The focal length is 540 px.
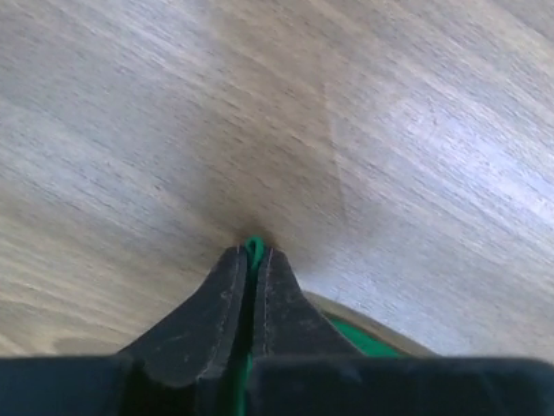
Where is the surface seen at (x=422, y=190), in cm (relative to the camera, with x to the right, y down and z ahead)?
(4.0, -0.5, 14.6)

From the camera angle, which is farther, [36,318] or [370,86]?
[36,318]

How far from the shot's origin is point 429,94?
13.7 centimetres

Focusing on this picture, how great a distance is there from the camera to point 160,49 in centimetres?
13.1

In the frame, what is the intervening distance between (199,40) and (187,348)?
80 mm

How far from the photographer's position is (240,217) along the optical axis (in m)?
0.15

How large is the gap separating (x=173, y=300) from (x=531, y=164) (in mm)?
107

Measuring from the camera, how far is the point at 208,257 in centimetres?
15.1

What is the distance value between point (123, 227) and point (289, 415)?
0.402 ft

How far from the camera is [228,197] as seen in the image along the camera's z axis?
0.476ft

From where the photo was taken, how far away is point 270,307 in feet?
0.33

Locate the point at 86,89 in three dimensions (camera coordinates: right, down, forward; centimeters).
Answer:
(-4.8, -3.0, 13.4)

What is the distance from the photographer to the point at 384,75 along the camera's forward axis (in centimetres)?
13.5

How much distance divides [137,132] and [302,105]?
4.3cm

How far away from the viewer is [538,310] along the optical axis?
160mm

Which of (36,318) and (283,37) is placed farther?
(36,318)

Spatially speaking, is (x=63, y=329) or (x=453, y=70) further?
(x=63, y=329)

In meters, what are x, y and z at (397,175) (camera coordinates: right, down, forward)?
(0.033, -0.009, 0.144)

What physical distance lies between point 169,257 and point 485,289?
9.2 centimetres

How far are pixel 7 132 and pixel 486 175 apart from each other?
0.13 metres

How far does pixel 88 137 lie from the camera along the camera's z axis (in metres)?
0.14
